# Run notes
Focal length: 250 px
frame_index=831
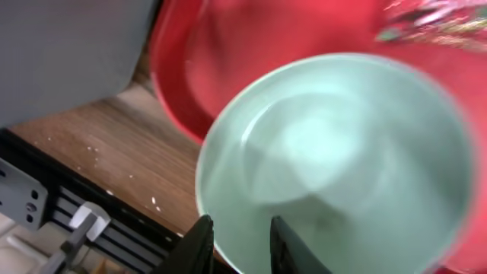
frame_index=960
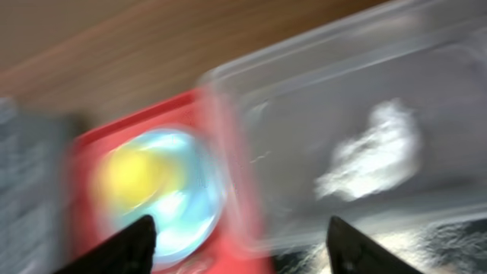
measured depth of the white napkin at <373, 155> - 28.6 centimeters
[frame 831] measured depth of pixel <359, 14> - 12.4 centimeters
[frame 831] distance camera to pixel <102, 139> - 19.3 centimeters
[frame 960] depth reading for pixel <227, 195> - 33.4 centimeters
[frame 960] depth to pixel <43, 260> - 34.6 centimeters
